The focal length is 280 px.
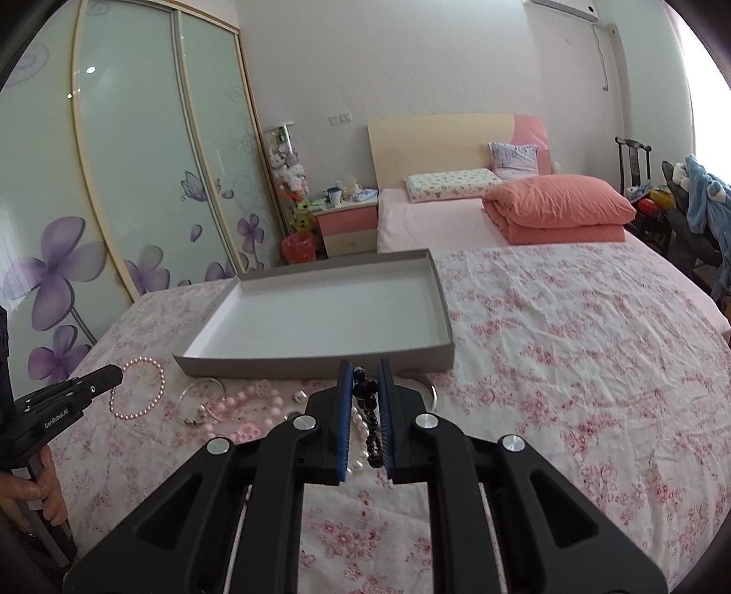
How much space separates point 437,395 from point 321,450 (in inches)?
7.44

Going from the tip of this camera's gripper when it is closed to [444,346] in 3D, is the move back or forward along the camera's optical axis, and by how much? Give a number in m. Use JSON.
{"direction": "forward", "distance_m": 0.106}

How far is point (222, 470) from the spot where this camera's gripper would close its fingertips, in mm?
86

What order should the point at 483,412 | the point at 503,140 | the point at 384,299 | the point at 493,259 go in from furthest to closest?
the point at 503,140 > the point at 493,259 > the point at 384,299 > the point at 483,412

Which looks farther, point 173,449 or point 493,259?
point 493,259

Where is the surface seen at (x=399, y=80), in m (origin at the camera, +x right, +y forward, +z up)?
(0.263, 1.679, 1.656)

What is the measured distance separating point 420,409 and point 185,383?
13.17 inches

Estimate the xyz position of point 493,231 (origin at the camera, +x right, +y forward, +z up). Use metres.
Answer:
(0.611, 1.219, 0.311)

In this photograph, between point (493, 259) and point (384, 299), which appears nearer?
point (384, 299)

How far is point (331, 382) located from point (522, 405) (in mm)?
180

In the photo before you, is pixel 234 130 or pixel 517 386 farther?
pixel 234 130

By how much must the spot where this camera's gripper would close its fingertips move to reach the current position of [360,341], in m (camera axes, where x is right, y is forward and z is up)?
(-0.006, 0.182, -0.012)

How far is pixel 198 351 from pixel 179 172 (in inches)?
52.32

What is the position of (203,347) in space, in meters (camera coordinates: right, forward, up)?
(-0.229, 0.350, -0.071)

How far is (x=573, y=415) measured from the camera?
17.4 centimetres

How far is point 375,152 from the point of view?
1.959 m

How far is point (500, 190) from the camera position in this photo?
1.151 meters

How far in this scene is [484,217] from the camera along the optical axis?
1.374 m

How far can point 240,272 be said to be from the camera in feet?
5.506

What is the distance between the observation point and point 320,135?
77.55 inches

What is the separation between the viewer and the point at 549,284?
0.329 m

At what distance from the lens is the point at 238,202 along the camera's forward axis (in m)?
1.699

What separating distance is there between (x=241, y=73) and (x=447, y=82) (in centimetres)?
165.3

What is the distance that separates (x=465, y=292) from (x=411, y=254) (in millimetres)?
100

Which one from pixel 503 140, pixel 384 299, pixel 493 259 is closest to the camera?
pixel 384 299

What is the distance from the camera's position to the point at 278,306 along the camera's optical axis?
40.2cm

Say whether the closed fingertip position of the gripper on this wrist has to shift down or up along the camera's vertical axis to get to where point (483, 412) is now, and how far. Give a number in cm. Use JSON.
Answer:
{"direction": "down", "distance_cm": 6.0}
